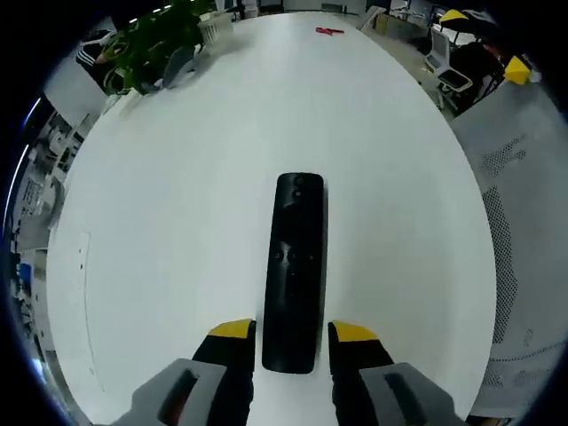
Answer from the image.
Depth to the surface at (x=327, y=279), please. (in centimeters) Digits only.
13.4

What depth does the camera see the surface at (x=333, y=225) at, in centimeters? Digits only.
14.6

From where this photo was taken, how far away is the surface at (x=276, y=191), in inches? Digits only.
5.8

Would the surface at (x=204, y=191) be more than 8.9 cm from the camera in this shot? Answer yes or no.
yes

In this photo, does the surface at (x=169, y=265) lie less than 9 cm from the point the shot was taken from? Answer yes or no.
no

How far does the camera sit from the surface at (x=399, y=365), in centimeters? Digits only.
5.1

